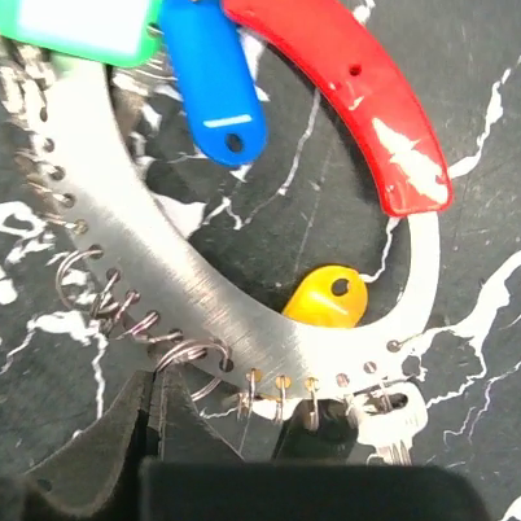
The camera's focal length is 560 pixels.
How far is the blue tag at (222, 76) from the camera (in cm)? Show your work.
Actual size ≈ 1.8 cm
Opposite edges: (179, 89), (247, 69)
Size in the image = √((247 - 179)² + (89 - 69)²) = 71 px
Depth = focal length × actual size / size in the image = 560 × 1.8 / 71 = 14.2 cm
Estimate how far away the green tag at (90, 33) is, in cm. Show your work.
Actual size ≈ 3.9 cm
Opposite edges: (0, 33), (150, 33)
Size in the image = 150 - 0 = 150 px
Depth = focal length × actual size / size in the image = 560 × 3.9 / 150 = 14.6 cm
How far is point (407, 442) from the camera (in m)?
0.187
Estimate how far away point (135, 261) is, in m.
0.169
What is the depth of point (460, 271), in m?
0.166
